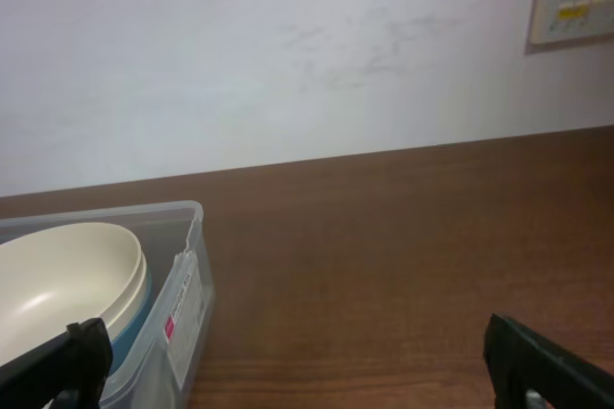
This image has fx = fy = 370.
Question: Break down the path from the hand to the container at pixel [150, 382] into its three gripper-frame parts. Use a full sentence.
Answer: Reaching the container at pixel [150, 382] means the fingers travel 0.079 meters to the left, 0.110 meters down and 0.077 meters forward.

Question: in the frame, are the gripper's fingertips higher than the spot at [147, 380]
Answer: Yes.

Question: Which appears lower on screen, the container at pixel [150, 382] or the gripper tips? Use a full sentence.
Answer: In the photo, the container at pixel [150, 382] appears lower than the gripper tips.

